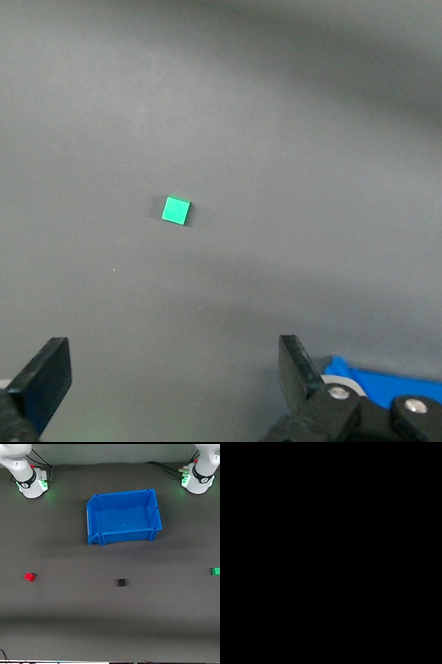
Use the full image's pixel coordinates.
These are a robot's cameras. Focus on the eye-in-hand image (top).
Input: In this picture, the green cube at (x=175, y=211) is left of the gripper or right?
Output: Left, no doubt.
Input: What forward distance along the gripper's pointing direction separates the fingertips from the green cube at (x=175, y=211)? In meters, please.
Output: 0.413 m along the approach axis.
